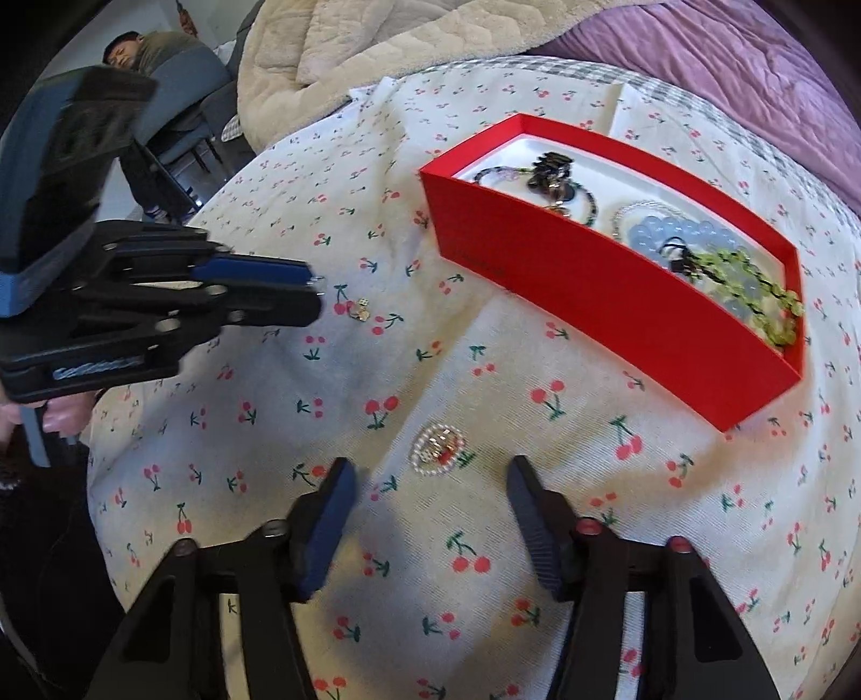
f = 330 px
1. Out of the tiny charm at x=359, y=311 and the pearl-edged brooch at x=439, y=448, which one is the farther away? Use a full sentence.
Of the tiny charm at x=359, y=311 and the pearl-edged brooch at x=439, y=448, the one sitting further away is the tiny charm.
